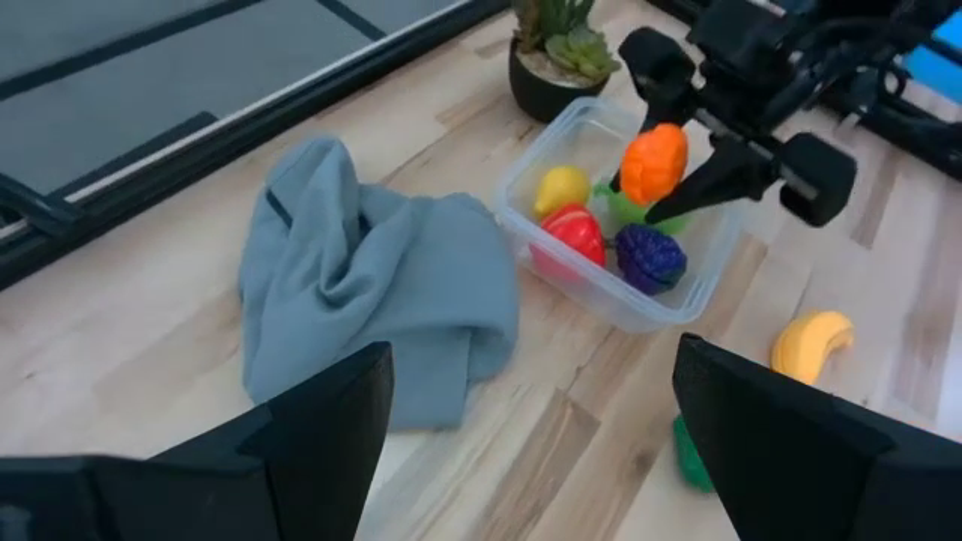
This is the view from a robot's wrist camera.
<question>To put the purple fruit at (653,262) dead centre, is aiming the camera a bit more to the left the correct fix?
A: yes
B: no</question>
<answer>B</answer>
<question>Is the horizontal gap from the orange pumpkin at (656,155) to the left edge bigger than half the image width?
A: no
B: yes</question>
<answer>B</answer>
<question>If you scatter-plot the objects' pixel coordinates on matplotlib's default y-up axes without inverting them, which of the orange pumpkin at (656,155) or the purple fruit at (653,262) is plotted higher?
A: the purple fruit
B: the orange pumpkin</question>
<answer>A</answer>
